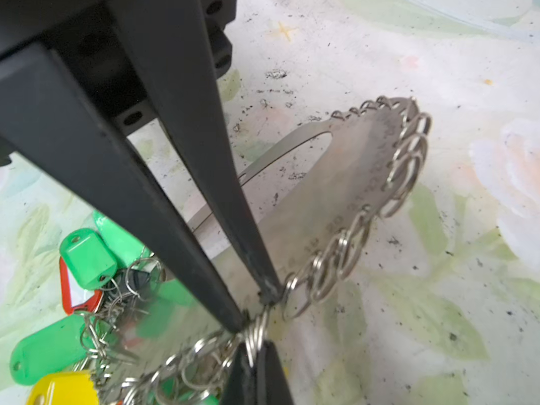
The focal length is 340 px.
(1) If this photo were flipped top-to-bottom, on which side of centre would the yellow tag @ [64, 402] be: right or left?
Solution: left
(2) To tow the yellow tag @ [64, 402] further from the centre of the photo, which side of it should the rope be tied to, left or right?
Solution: left
